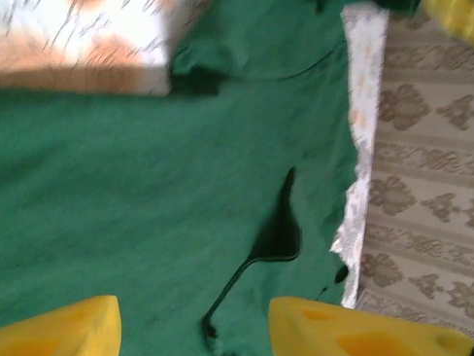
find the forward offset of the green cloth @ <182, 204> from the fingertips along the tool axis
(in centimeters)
12.1
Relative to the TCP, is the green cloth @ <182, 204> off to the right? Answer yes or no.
no
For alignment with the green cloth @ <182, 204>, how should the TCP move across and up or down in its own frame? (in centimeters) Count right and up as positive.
(-1.5, -4.2)
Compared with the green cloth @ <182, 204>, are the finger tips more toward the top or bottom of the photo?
bottom
